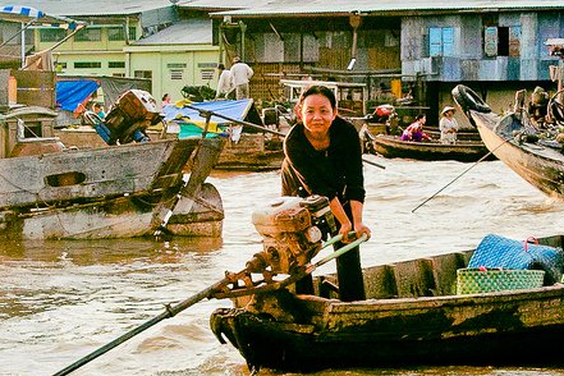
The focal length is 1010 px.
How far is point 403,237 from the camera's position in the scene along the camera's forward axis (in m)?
13.7

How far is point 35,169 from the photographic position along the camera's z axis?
12.9m

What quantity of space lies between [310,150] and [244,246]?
7.71 meters

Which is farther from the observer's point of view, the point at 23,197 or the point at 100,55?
the point at 100,55

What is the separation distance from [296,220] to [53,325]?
3.53m

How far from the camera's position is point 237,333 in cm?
594

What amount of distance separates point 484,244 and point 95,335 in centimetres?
312

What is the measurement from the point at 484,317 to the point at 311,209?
1.33 metres

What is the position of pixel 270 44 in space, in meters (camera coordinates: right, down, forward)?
(-0.36, -4.49, 31.52)

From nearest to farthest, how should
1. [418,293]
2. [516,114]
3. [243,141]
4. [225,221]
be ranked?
1. [418,293]
2. [225,221]
3. [516,114]
4. [243,141]

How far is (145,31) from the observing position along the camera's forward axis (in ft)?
107

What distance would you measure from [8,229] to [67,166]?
1094 millimetres

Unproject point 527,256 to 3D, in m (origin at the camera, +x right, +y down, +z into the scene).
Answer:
(1.77, 0.49, 7.26)

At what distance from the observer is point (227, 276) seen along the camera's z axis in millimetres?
5767

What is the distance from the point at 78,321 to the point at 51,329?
0.33m

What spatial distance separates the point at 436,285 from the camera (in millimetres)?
7532

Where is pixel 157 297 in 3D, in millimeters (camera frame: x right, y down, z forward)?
(-1192, 1051, 9631)

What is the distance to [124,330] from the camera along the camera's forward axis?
814 cm

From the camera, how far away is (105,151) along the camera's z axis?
1299 centimetres

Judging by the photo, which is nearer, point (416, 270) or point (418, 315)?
point (418, 315)

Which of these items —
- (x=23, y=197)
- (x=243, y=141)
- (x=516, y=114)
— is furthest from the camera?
(x=243, y=141)

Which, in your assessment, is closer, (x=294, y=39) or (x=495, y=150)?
(x=495, y=150)

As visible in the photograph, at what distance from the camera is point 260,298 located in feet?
19.3
